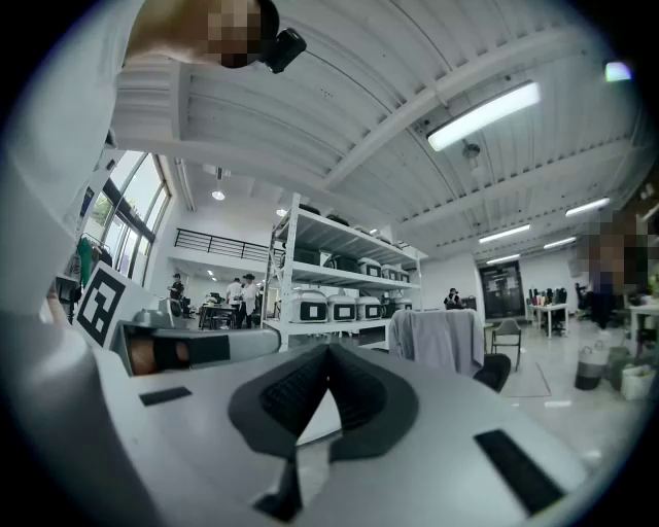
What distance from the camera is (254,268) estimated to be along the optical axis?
5.95m

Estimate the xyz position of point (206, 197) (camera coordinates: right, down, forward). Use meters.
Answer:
(-4.985, -2.678, 5.001)

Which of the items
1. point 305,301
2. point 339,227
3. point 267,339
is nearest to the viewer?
point 267,339

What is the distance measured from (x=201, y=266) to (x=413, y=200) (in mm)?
7506

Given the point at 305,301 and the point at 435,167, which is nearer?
the point at 305,301

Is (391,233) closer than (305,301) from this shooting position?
No

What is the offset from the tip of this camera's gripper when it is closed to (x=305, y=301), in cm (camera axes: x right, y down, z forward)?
(-18.9, 23.6, 106.7)

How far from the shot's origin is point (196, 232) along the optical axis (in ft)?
16.36

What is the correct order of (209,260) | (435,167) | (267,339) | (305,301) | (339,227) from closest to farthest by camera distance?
1. (267,339)
2. (305,301)
3. (339,227)
4. (435,167)
5. (209,260)

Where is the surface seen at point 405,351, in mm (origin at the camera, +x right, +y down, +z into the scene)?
(233, 275, 423)

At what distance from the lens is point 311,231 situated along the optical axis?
4.630 feet

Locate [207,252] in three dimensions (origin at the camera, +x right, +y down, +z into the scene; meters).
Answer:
(-4.893, -0.438, 5.247)

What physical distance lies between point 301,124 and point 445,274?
17.397 ft

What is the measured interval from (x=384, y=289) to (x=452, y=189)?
1.95 m

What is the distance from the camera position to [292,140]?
1443 millimetres

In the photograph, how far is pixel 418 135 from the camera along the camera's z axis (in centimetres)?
127.4

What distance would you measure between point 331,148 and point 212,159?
137.1cm

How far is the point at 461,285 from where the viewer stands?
12.719ft

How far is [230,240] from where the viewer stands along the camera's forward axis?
558.3 cm

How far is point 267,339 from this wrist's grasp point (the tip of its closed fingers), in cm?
5.4

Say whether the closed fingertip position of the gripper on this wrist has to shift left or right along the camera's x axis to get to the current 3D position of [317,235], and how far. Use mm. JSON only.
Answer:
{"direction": "left", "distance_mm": 121}

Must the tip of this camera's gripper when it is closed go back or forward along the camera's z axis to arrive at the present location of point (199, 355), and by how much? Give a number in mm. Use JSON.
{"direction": "back", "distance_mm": 19}

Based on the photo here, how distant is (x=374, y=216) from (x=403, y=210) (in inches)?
25.90

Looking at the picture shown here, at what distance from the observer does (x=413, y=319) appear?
0.44 meters

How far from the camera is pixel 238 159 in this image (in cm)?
138.4

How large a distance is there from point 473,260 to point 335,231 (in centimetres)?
473.5

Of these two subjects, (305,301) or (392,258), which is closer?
(305,301)
